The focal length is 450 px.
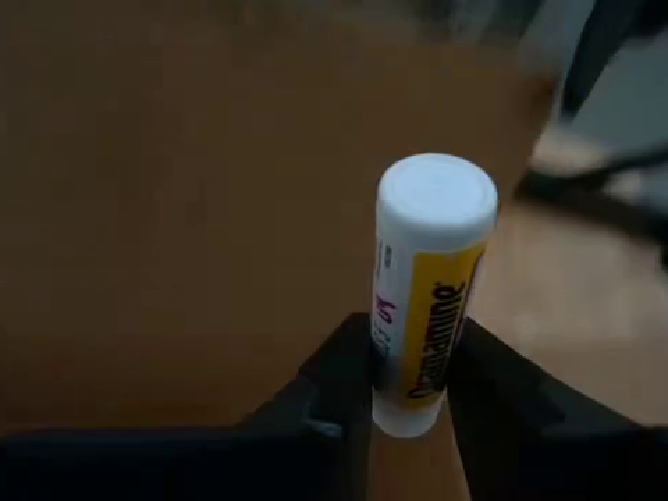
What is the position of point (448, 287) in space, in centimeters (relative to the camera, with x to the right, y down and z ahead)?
(2.0, 0.6, 7.7)

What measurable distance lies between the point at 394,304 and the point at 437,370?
0.77 inches

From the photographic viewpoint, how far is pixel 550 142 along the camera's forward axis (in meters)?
0.721

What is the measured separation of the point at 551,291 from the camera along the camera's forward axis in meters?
0.543

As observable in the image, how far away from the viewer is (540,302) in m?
0.528

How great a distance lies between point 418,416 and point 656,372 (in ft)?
1.817

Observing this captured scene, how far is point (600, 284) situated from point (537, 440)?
609 millimetres

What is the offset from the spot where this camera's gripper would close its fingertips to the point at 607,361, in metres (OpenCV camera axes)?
(0.301, 0.109, 0.391)

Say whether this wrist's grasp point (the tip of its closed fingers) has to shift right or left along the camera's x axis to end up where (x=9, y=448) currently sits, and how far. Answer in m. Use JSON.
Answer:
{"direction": "left", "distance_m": 0.044}

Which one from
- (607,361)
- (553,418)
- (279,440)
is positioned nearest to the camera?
(279,440)

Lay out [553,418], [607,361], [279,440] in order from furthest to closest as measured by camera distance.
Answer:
[607,361] > [553,418] > [279,440]

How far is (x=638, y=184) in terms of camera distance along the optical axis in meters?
0.647

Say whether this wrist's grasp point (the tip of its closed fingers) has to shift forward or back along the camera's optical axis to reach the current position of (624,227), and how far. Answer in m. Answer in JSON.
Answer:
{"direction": "forward", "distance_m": 0.531}

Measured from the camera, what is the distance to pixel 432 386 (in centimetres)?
9.5

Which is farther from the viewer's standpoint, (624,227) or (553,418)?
(624,227)

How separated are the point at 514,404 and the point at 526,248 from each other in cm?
56.3

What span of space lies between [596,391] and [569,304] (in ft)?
0.364

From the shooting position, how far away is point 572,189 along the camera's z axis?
620 millimetres

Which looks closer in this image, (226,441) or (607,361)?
(226,441)

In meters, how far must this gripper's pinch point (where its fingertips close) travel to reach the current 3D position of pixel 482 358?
0.031

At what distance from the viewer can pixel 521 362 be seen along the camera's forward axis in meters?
0.075

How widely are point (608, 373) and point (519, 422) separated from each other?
0.530 meters

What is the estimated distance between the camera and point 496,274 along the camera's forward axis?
0.539m

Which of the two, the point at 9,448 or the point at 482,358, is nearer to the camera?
the point at 9,448

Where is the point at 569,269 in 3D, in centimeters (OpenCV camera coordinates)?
(31.2, 2.5, 57.2)

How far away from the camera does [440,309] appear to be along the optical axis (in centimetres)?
8.0

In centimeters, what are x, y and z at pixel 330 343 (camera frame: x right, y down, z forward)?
(-0.1, 1.8, 8.7)
